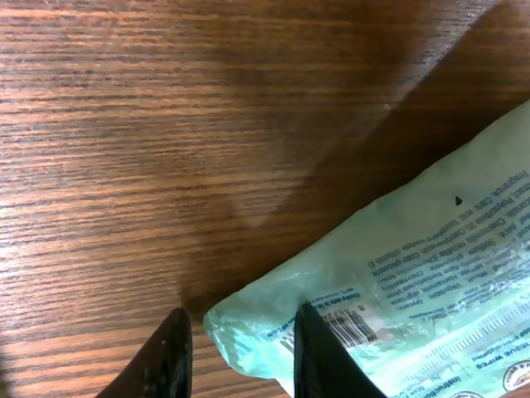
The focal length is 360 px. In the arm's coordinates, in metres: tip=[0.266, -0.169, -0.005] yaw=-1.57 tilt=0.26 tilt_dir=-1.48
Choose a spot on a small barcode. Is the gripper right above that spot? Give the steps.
Small barcode: pixel (348, 325)
Spot straight below the gripper: (240, 326)
Gap right in the image ≈ 0.026 m
Gap up in the image ≈ 0.003 m
Image right, in the arm's axes = (cos(yaw), sin(yaw)) = (cos(-1.57), sin(-1.57)) = (0.001, -1.000)
Image up, in the arm's axes = (-sin(yaw), cos(yaw)) = (1.000, 0.001)
Move = gap right · image right + gap up · image up = 0.026 · (0.001, -1.000) + 0.003 · (1.000, 0.001) = (0.003, -0.026) m
Target = tip + move = (0.266, -0.169) + (0.003, -0.026) = (0.269, -0.195) m
Distance to move = √(0.003² + (-0.026)²) = 0.026 m
Lined up (within 0.02 m)? 0.026 ≥ 0.02, so no
